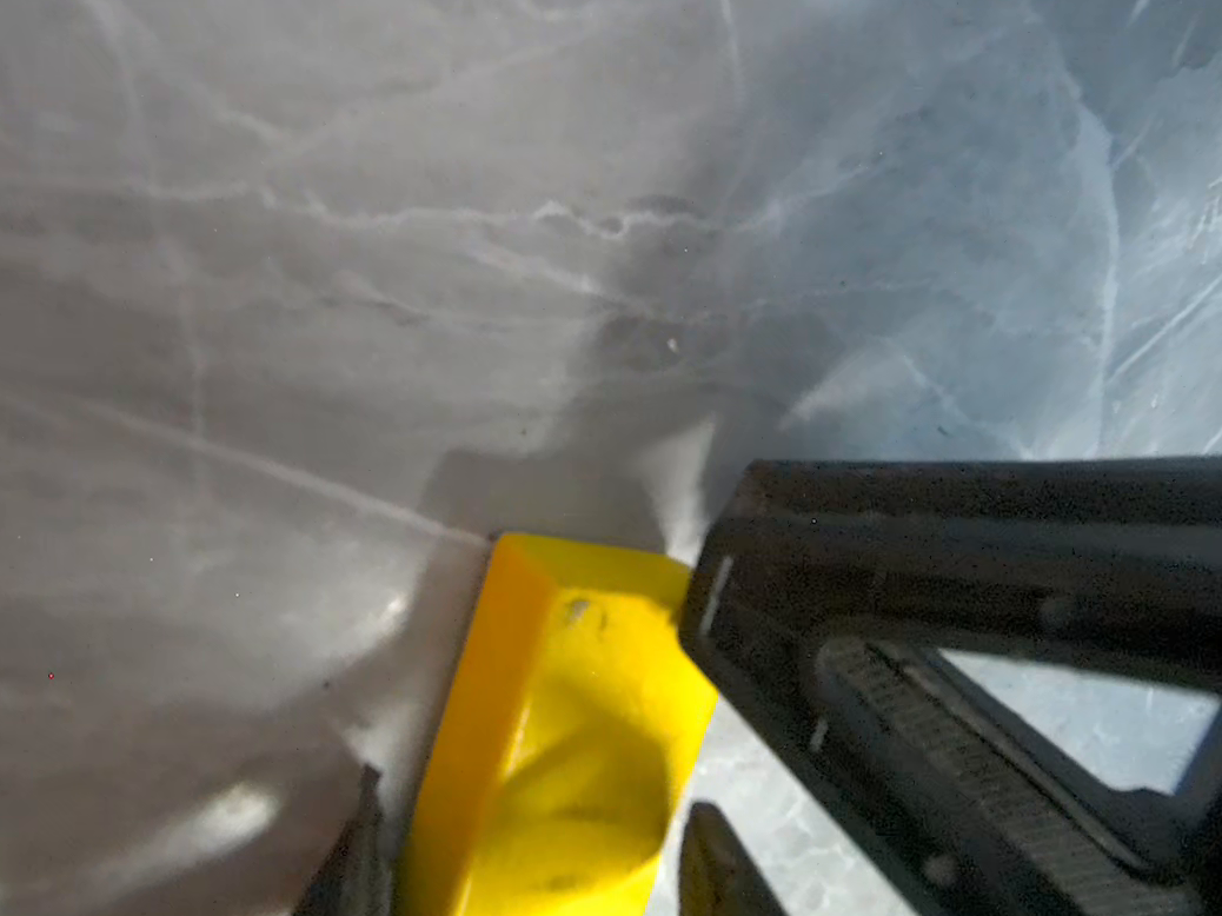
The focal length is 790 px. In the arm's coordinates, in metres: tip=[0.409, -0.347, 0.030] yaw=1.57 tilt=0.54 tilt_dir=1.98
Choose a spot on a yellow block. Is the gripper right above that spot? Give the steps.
Yellow block: at (577, 715)
Going straight down, the gripper lands at: (543, 849)
Gap right in the image ≈ 0.002 m
Gap up in the image ≈ 0.019 m
Image right, in the arm's axes = (cos(yaw), sin(yaw)) = (cos(1.57), sin(1.57)) = (0.001, 1.000)
Image up, in the arm's axes = (-sin(yaw), cos(yaw)) = (-1.000, 0.001)
Move = gap right × image right + gap up × image up = 0.002 × (0.001, 1.000) + 0.019 × (-1.000, 0.001) = (-0.019, 0.002) m
New position = tip + move = (0.409, -0.347) + (-0.019, 0.002) = (0.390, -0.345) m
Distance to move = √((-0.019)² + 0.002²) = 0.019 m
Lined up (within 0.02 m)? 0.019 < 0.02, so yes
